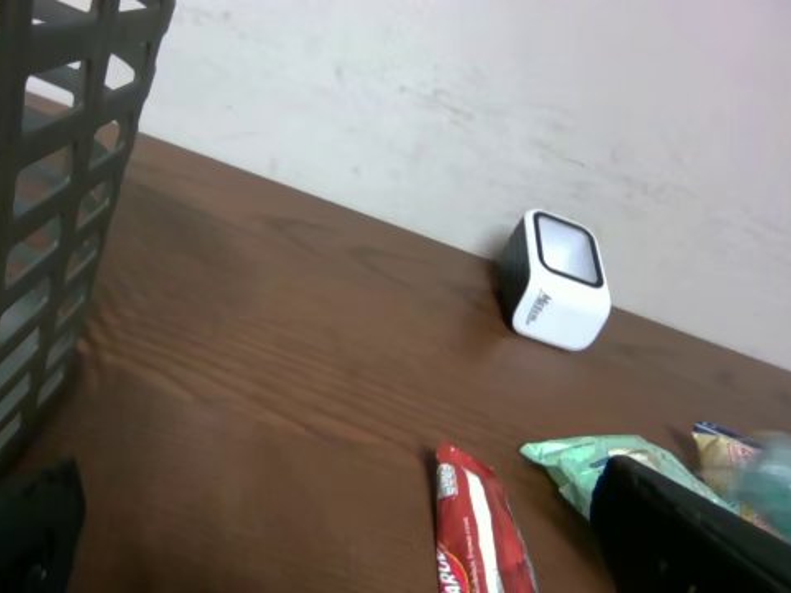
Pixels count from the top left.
Query: Would a 9 centimetres advance of the TCP along its approach vector fall short of the pale green packet?
Result: yes
Query: How far do I shift left or right to line up with the pale green packet? A rough figure will do. Spell it out.
Result: right sixteen centimetres
